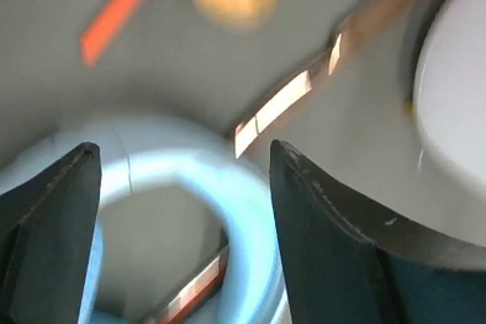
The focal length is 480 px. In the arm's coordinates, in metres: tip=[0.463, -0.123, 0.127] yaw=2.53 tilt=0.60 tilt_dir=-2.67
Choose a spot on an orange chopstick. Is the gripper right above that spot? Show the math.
Orange chopstick: at (95, 40)
Going straight down, the gripper lands at: (121, 61)
Gap right in the image ≈ -0.013 m
Gap up in the image ≈ 0.014 m
Image right, in the arm's axes = (cos(yaw), sin(yaw)) = (cos(2.53), sin(2.53)) = (-0.819, 0.574)
Image up, in the arm's axes = (-sin(yaw), cos(yaw)) = (-0.574, -0.819)
Move = gap right × image right + gap up × image up = -0.013 × (-0.819, 0.574) + 0.014 × (-0.574, -0.819) = (0.003, -0.019) m
Goal = tip + move = (0.463, -0.123) + (0.003, -0.019) = (0.466, -0.142) m
Distance to move = √(0.003² + (-0.019)²) = 0.019 m
Lined up (within 0.02 m)? 0.019 < 0.02, so yes
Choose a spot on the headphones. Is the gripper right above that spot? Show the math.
Headphones: at (151, 152)
Going straight down, the gripper lands at: (121, 61)
Gap right in the image ≈ 0.003 m
Gap up in the image ≈ -0.029 m
Image right, in the arm's axes = (cos(yaw), sin(yaw)) = (cos(2.53), sin(2.53)) = (-0.819, 0.574)
Image up, in the arm's axes = (-sin(yaw), cos(yaw)) = (-0.574, -0.819)
Move = gap right × image right + gap up × image up = 0.003 × (-0.819, 0.574) + (-0.029) × (-0.574, -0.819) = (0.014, 0.025) m
Goal = tip + move = (0.463, -0.123) + (0.014, 0.025) = (0.477, -0.098) m
Distance to move = √(0.014² + 0.025²) = 0.029 m
Lined up (within 0.02 m)? 0.029 ≥ 0.02, so no
